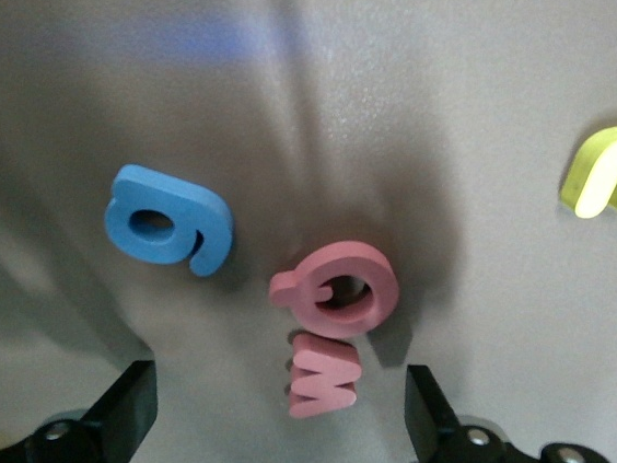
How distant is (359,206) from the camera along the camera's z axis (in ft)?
0.392

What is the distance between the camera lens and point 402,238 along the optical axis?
0.126 m

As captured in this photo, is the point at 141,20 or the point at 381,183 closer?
the point at 141,20

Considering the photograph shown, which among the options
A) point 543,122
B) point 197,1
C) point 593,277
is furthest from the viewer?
point 593,277

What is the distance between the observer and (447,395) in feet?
0.551

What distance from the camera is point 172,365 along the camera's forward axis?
14.7 cm

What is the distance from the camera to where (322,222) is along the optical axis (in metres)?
0.121

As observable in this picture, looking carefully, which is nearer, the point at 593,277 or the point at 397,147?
the point at 397,147

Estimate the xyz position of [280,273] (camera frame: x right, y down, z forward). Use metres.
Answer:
(-0.008, 0.013, 0.129)

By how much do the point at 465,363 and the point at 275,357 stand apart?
0.071m

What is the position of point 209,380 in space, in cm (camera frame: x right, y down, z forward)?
(-3.5, 5.3, 15.2)

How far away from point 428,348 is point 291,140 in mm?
92

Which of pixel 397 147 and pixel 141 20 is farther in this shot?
pixel 397 147

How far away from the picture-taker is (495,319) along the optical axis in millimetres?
147

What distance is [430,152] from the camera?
0.369 ft

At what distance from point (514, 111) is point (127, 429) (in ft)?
0.468

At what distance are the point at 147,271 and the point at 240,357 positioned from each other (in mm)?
45

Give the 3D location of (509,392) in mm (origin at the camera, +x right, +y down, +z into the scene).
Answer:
(80, 64, 170)

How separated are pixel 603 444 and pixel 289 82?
0.217 m

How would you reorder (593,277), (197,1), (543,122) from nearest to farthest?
(197,1)
(543,122)
(593,277)

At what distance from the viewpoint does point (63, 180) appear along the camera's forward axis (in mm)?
109

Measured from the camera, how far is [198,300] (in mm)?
133
